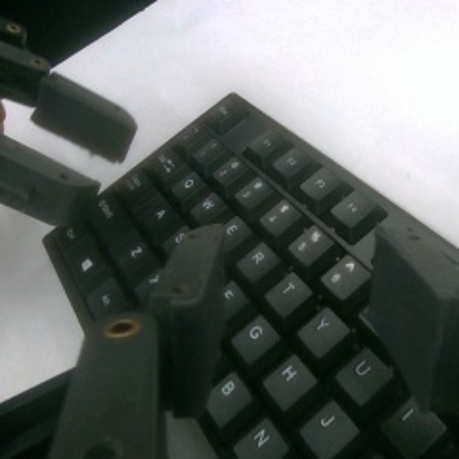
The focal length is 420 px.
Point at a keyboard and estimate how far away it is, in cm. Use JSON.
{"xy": [310, 398], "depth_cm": 12.9}
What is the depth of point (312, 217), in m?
0.167
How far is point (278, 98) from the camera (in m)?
0.244
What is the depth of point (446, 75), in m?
0.219
